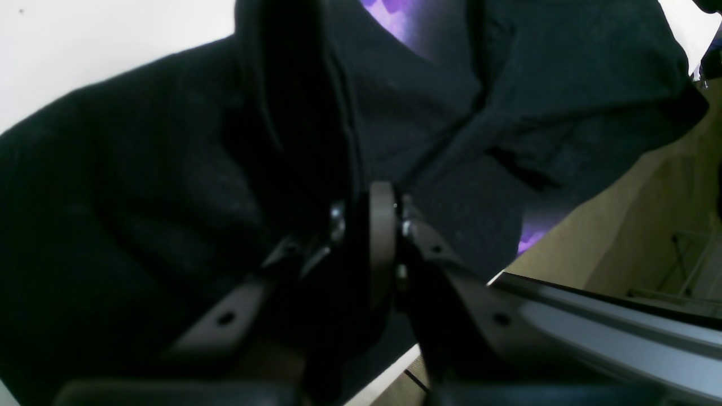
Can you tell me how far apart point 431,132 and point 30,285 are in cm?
18.5

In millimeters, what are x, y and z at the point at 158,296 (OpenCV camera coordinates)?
(-88, 38, 129)

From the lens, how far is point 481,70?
190 millimetres

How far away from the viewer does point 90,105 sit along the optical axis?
122mm

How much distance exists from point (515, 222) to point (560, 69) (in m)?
0.115

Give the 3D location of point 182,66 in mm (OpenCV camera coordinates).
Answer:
(-79, -60, 130)

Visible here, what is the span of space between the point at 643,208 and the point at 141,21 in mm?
2044

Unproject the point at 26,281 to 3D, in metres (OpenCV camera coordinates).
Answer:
(-0.135, 0.030, 0.118)

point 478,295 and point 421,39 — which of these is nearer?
point 478,295

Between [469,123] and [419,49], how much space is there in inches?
2.12

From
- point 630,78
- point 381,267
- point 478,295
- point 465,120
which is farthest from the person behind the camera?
point 630,78

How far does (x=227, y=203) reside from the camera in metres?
0.124

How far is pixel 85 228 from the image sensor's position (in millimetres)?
124

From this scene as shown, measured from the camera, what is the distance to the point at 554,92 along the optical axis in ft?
0.682

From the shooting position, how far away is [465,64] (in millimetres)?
186

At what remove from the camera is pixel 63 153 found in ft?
0.395

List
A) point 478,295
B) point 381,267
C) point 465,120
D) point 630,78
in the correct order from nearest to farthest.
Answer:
point 478,295 → point 381,267 → point 465,120 → point 630,78

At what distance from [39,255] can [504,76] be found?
0.249 metres

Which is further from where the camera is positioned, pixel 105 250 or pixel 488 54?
pixel 488 54

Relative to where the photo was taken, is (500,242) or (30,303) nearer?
(30,303)

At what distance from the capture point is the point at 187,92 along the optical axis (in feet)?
0.430

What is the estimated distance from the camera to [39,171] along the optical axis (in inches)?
4.66
